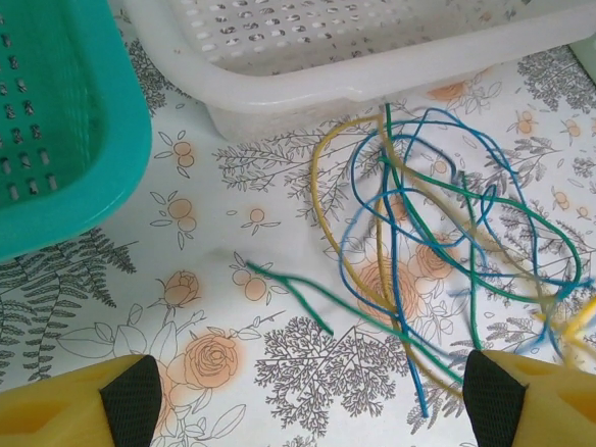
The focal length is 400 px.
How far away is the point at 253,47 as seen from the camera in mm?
260

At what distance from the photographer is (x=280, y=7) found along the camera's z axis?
275mm

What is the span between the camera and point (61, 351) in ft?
0.617

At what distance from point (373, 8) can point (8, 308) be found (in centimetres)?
29.9

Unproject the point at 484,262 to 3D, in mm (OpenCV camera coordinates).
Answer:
(121, 26, 255)

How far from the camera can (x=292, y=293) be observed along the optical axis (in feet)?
0.726

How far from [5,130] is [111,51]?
129mm

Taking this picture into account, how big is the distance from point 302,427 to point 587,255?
0.759ft

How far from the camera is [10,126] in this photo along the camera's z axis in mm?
212

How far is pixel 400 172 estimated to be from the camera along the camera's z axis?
26.1 cm

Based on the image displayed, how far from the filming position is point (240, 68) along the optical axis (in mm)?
253

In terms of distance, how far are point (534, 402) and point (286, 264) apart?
0.166 metres

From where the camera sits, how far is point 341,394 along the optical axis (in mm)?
210

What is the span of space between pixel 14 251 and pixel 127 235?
109 millimetres

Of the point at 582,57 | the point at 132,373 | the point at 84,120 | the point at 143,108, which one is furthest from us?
the point at 582,57

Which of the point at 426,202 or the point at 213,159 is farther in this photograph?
the point at 426,202

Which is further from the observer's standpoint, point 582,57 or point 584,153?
point 582,57

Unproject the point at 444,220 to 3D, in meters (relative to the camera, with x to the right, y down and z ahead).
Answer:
(0.096, -0.002, 0.258)

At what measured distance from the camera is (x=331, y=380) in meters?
0.212

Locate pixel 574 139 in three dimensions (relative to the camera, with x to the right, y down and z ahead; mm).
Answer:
(219, -67, 308)

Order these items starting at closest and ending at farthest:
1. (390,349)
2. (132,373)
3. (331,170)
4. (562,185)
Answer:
(132,373)
(390,349)
(331,170)
(562,185)

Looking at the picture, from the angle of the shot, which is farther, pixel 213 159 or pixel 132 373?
pixel 213 159
